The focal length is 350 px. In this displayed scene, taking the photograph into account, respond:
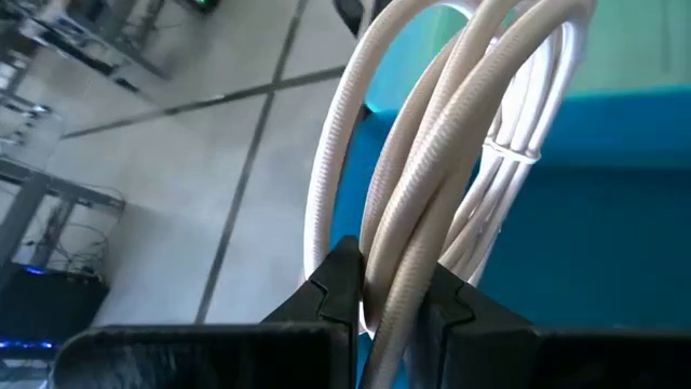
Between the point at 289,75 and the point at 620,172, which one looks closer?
the point at 620,172

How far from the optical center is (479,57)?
80 millimetres

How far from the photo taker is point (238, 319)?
160.3cm

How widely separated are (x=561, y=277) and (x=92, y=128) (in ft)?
14.868

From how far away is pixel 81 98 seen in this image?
13.445 feet

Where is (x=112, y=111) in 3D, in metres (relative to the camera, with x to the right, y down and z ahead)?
(-2.390, -0.872, 3.517)

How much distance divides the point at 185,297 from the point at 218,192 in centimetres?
60.3

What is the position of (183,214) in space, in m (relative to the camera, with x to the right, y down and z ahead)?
(-1.024, 0.104, 2.161)

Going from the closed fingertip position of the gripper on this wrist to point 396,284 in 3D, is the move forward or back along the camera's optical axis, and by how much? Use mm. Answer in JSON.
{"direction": "back", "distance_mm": 33}

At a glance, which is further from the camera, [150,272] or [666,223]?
[150,272]

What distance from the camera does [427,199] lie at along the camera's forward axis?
0.248ft

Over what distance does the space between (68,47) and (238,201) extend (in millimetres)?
2228

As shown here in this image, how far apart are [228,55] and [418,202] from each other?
2.891 metres

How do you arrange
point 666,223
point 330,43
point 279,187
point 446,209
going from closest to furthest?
point 446,209
point 666,223
point 279,187
point 330,43

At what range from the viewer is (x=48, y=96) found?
3779mm

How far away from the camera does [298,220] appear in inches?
64.38

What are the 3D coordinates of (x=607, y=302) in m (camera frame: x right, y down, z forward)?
(0.152, 0.061, 0.202)

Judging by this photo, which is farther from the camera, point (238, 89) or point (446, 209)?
point (238, 89)

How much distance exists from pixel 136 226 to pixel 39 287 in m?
0.610

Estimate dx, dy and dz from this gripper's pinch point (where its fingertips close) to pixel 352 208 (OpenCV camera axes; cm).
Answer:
(-0.7, -1.1, 15.5)

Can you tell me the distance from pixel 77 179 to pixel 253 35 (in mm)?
2298

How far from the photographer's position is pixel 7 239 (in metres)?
2.109

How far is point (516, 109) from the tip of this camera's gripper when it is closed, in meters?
0.075

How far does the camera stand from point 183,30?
3.203m

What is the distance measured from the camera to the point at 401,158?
8.8cm

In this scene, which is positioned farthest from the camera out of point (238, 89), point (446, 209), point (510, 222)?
point (238, 89)

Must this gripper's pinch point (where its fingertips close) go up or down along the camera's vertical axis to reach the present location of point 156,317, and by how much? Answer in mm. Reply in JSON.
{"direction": "down", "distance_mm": 643}
